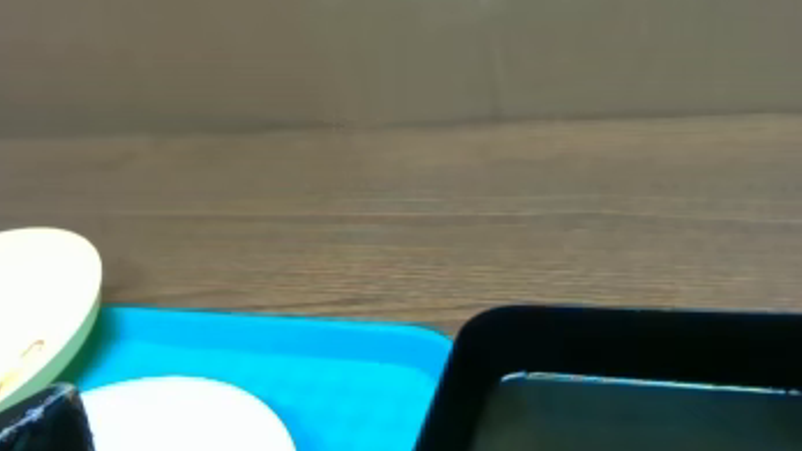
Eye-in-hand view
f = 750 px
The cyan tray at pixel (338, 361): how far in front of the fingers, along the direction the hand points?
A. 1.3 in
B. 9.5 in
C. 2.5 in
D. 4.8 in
B
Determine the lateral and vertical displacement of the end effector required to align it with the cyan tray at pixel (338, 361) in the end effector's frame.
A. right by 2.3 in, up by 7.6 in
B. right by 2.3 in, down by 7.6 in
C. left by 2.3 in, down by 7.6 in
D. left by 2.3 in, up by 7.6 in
C
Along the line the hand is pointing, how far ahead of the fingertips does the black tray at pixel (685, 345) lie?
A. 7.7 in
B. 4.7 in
A
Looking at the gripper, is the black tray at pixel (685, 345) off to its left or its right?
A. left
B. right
B
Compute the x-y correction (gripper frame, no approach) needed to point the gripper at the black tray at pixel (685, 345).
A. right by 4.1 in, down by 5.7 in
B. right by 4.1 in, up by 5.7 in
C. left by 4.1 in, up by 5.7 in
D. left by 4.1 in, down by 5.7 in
A
